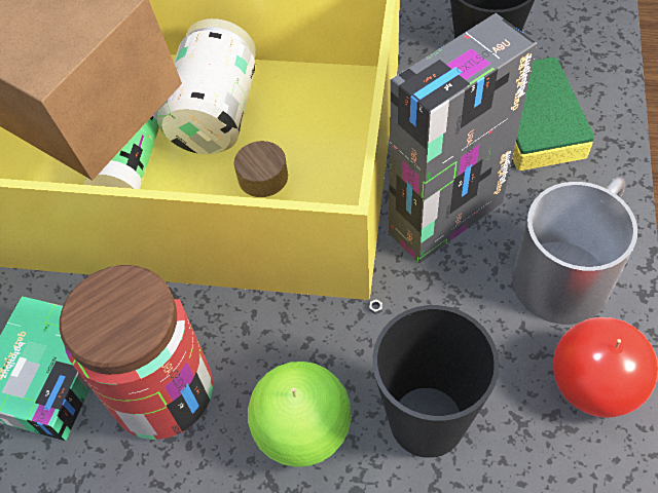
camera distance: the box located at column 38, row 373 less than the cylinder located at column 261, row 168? Yes
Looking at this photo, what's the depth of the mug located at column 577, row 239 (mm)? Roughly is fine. 651 millimeters
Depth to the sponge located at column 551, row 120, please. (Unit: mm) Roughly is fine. 696 millimeters
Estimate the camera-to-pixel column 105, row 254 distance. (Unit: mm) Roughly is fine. 640 millimeters
